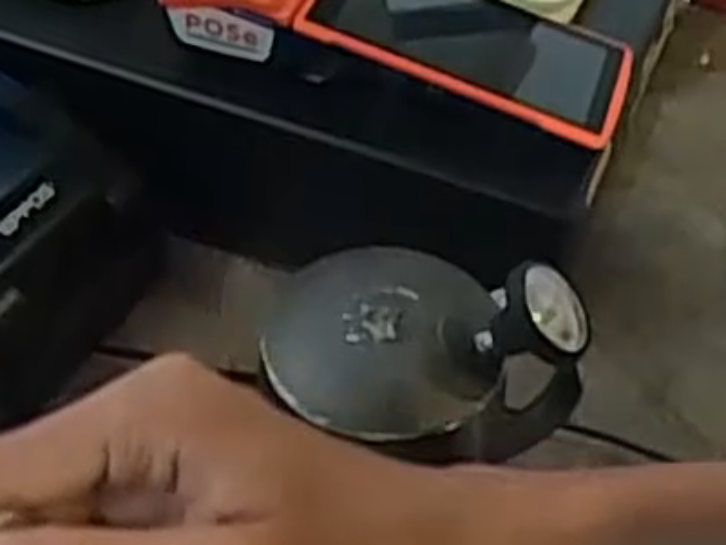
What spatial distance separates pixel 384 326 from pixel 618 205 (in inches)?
11.57

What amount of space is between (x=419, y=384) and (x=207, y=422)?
16.3 cm

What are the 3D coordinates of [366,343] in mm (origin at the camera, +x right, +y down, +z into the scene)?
(2, 25, 442)

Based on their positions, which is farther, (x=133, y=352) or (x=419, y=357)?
(x=133, y=352)

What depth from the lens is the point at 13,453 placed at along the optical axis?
280mm

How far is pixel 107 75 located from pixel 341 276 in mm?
202

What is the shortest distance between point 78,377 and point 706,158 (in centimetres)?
38.6

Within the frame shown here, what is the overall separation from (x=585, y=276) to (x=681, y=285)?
56 millimetres

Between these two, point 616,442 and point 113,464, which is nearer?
point 113,464

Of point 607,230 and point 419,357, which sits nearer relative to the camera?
point 419,357

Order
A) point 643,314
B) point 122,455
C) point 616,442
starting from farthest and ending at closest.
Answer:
point 643,314 > point 616,442 > point 122,455

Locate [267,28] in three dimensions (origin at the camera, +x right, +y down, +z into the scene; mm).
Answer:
(-44, -112, 567)

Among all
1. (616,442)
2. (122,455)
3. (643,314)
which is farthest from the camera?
(643,314)

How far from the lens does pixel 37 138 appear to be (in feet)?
1.94

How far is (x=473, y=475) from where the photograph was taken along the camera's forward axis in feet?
1.05

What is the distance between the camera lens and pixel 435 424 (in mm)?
432

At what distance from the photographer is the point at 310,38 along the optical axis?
0.57m

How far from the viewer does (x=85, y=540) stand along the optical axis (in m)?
0.27

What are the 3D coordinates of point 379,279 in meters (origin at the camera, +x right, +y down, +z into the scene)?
(0.006, 0.003, 0.460)

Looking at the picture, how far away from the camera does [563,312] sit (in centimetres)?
43.4

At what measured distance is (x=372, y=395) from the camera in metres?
0.43

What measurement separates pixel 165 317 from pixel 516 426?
0.579 feet

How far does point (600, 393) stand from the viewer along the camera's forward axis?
0.60 meters
